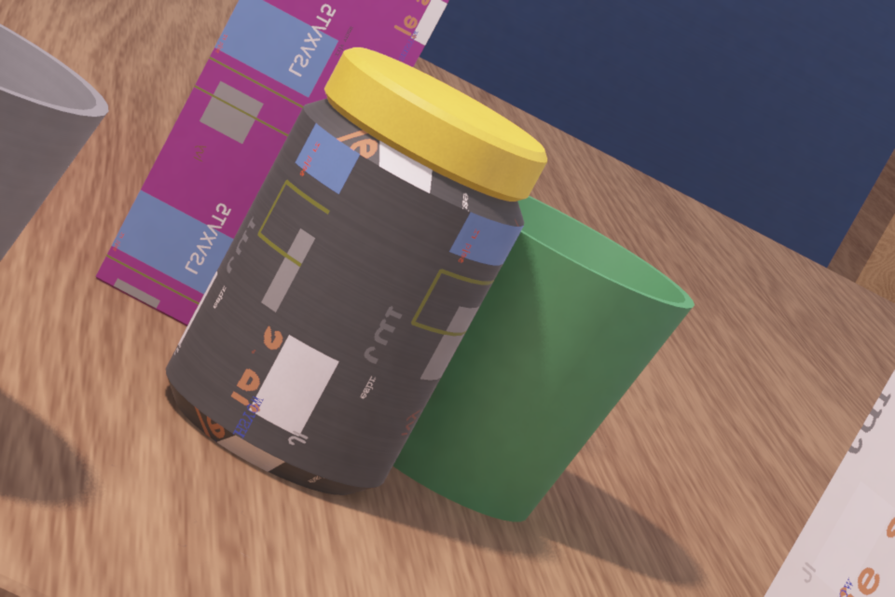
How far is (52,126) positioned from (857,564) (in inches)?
9.84

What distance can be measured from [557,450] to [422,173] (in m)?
0.125

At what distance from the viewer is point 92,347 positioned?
819 millimetres

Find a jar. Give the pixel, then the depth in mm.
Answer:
[354,275], 775 mm

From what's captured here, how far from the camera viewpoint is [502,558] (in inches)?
32.73

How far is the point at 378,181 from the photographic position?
0.771 meters

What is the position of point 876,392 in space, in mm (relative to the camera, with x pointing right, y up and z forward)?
(216, -47, 1510)

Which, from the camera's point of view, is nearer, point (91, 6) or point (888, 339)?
point (91, 6)

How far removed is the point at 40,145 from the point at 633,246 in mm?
934

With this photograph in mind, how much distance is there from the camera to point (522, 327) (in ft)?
2.767

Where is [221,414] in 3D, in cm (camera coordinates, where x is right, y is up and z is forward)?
(-5.9, -3.0, 78.6)

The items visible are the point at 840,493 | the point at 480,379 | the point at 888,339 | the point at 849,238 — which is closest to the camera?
the point at 840,493

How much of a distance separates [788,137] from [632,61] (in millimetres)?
238

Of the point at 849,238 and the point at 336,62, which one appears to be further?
the point at 849,238

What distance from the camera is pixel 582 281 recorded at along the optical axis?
0.838m

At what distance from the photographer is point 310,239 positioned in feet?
2.550

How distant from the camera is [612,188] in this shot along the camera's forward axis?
68.39 inches

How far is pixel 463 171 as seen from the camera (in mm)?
774
